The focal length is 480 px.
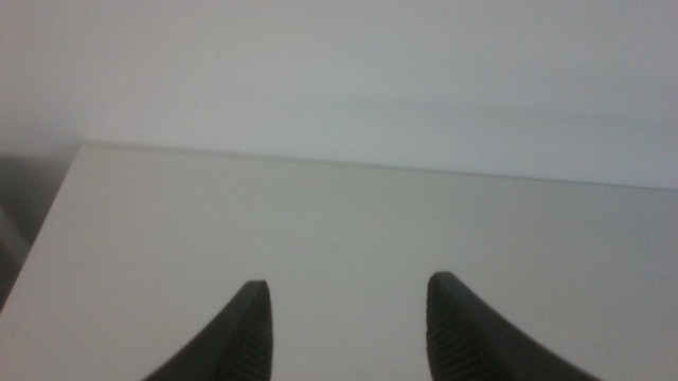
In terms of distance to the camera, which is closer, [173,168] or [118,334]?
[118,334]

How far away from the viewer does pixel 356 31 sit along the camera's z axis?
471mm

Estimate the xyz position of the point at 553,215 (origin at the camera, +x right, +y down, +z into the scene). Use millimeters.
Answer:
(273, 31, 612)

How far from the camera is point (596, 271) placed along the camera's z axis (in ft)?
1.837

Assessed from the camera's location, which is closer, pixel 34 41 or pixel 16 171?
pixel 34 41

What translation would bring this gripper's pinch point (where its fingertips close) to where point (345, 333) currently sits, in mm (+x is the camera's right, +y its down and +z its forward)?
(3, 106, 341)

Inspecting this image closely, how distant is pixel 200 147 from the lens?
1.925 feet

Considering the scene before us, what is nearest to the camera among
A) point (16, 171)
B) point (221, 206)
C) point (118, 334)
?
point (118, 334)

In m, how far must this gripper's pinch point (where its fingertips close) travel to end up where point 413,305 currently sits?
0.386

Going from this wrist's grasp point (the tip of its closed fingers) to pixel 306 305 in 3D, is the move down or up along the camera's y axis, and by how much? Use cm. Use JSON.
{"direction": "down", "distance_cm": 8.2}

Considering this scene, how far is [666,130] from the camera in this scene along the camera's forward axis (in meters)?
0.595

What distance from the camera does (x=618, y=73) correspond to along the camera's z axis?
0.526 metres

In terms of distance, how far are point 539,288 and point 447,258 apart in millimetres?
105

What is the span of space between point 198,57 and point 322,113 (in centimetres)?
14.5

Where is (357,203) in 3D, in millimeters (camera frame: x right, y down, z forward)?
(23, 16, 579)

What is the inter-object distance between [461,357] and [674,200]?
705 mm

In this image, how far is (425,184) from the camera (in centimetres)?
62.3

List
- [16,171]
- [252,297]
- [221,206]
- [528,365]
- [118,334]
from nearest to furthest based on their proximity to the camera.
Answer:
1. [528,365]
2. [252,297]
3. [118,334]
4. [221,206]
5. [16,171]

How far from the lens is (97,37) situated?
0.470 metres

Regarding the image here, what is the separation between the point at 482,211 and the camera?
605 mm

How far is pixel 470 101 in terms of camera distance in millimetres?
545

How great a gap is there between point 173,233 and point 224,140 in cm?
13.1

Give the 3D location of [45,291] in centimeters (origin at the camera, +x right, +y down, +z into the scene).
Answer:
(-27.7, 9.5, 45.5)

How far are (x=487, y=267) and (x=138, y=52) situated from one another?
43.9 centimetres

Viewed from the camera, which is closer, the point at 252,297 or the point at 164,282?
the point at 252,297

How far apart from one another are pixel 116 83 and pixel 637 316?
61.4cm

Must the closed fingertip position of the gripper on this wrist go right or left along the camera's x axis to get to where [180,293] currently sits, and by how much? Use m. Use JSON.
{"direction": "left", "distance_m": 0.157}
